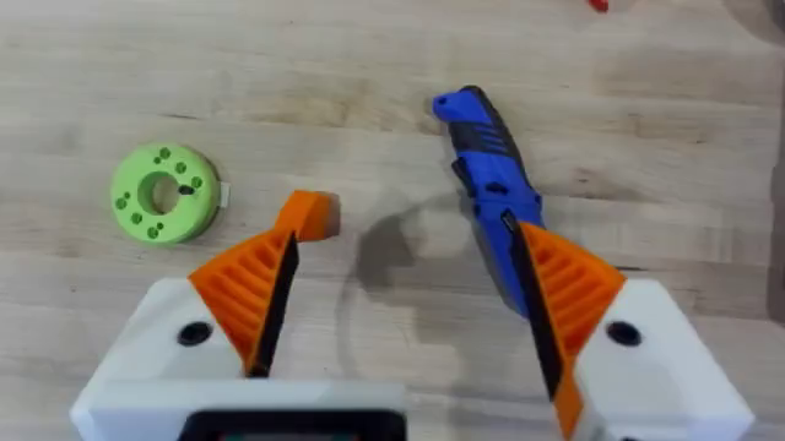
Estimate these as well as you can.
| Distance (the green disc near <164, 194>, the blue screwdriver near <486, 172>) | 0.284 m. |
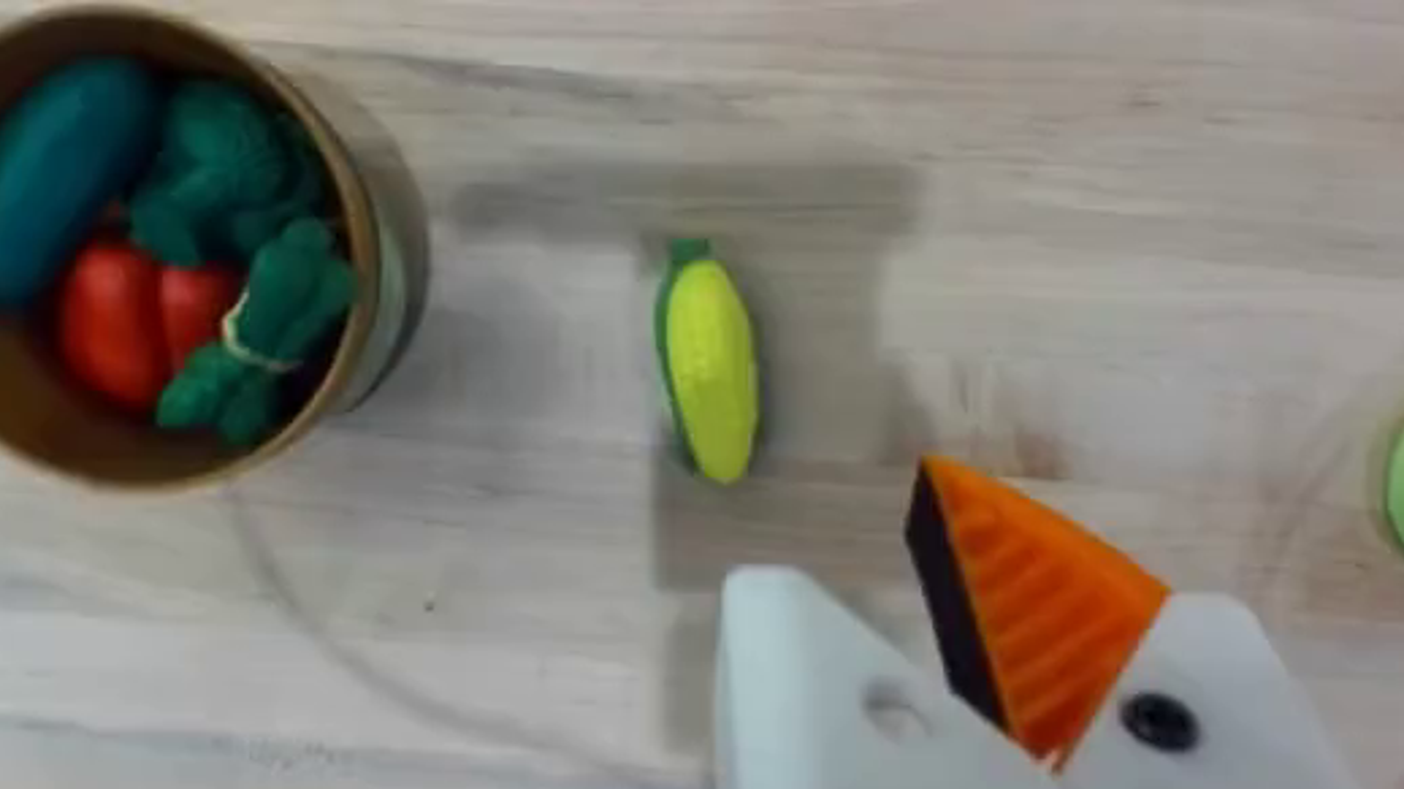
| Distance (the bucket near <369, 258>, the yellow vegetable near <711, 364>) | 0.123 m. |
